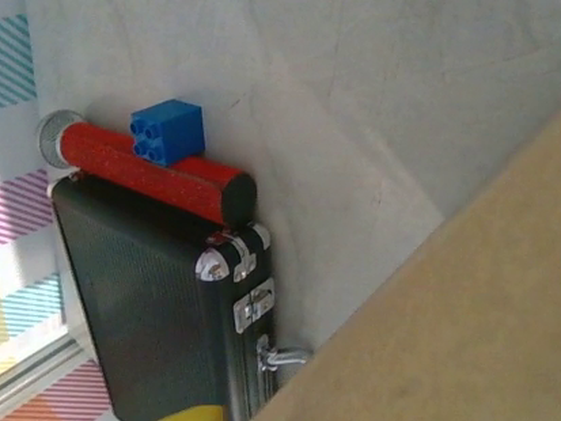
Suppose the picture is rotated 270 degrees counterclockwise. Is the black case at pixel (177, 291) then in the top or bottom half?
top

To slide the black case at pixel (177, 291) away from the centre of the photo, which side of it should you push on, right or left?
right

